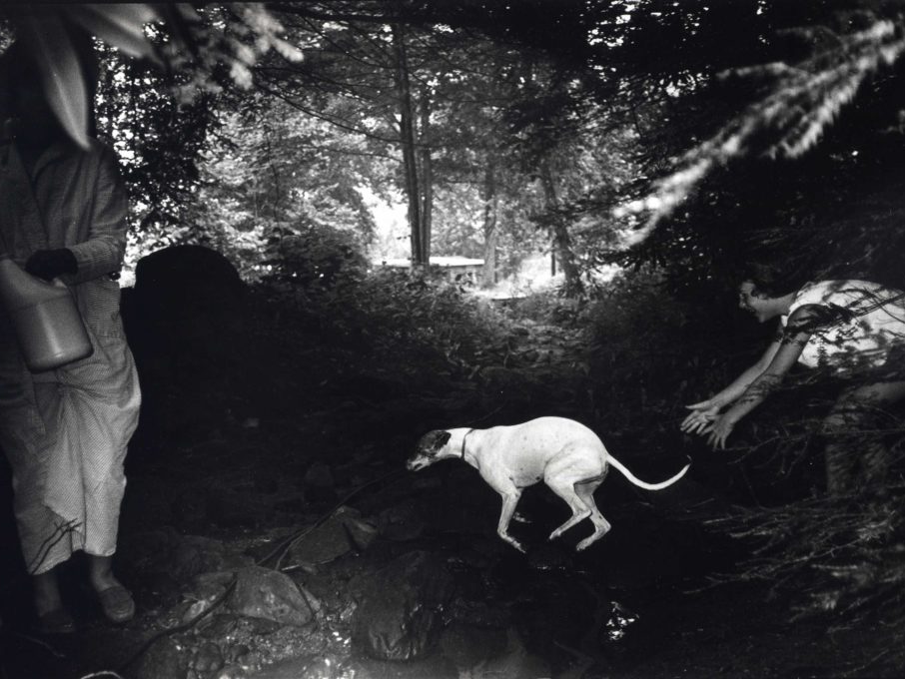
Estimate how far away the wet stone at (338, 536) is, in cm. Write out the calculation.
Edges: (290, 563), (359, 513)
True size ≈ 34.3 cm
Apparent size = sqrt((359 - 290)^2 + (563 - 513)^2) = 85 px
Focal length ≈ 680 px
Distance from the camera = focal length * true size / apparent size = 680 * 34.3 / 85 = 274.4 cm
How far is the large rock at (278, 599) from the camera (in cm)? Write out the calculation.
Edges: (232, 587), (318, 605)
True size ≈ 31.5 cm
Apparent size = sqrt((318 - 232)^2 + (605 - 587)^2) = 88 px
Distance from the camera = focal length * true size / apparent size = 680 * 31.5 / 88 = 243.4 cm
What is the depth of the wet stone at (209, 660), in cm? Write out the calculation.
Edges: (207, 642), (207, 678)
True size ≈ 12.0 cm
Apparent size = 678 - 642 = 36 px
Distance from the camera = focal length * true size / apparent size = 680 * 12.0 / 36 = 226.7 cm
